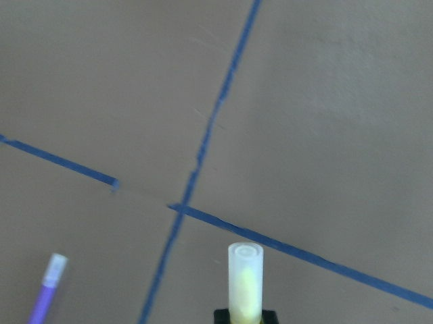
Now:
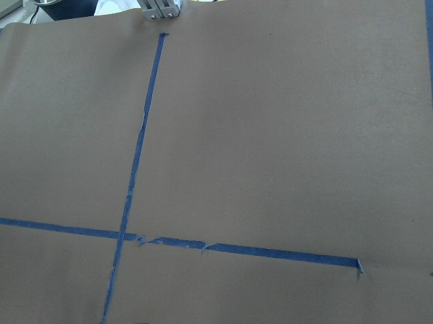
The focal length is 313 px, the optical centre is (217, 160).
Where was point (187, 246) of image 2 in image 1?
out of view
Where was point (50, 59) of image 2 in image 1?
out of view
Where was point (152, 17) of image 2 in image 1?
out of view
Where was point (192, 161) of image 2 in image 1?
out of view
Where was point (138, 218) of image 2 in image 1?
out of view
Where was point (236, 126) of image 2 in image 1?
[41, 18]
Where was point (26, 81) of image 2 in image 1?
out of view
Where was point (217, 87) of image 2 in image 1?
out of view
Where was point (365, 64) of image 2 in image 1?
out of view
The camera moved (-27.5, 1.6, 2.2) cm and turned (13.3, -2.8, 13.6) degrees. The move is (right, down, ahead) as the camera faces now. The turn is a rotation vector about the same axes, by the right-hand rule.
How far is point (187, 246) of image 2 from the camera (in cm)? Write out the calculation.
Match in image 1: out of view, so can't triangulate
Depth ≈ 40.9 cm
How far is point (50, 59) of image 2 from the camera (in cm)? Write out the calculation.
Match in image 1: out of view, so can't triangulate
Depth ≈ 60.0 cm
